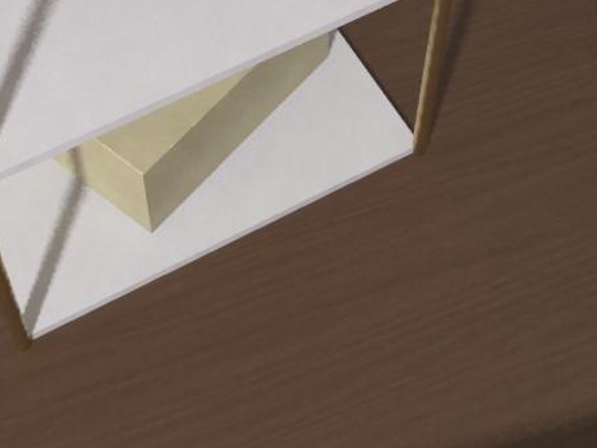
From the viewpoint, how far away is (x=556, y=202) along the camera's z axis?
32.70 inches

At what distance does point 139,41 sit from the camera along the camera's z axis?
675mm

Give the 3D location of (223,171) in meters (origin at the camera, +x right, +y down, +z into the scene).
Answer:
(-0.043, -0.030, 0.830)

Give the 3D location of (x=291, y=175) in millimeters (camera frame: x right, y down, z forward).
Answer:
(-4, -28, 829)

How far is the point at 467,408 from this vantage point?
0.77 m

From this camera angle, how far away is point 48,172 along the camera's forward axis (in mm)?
828

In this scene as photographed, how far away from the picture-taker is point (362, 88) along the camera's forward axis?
33.82 inches

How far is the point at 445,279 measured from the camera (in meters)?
0.81

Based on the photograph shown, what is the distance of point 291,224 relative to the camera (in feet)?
2.69

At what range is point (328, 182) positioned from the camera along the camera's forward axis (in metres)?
0.83

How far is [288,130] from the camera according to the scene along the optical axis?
0.84m

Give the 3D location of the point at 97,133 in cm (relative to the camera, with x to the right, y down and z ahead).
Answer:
(-9.1, -4.1, 65.5)
